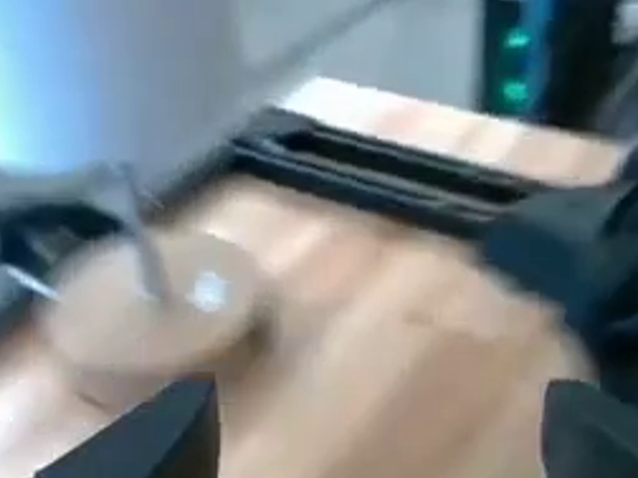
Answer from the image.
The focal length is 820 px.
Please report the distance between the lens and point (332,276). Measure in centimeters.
57.8 centimeters.

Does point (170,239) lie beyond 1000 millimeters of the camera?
No.

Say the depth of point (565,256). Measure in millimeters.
328 millimeters.

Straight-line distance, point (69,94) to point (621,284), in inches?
9.6 inches.

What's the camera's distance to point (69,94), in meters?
0.363 meters.

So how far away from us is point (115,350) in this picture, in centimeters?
48.0 centimeters.

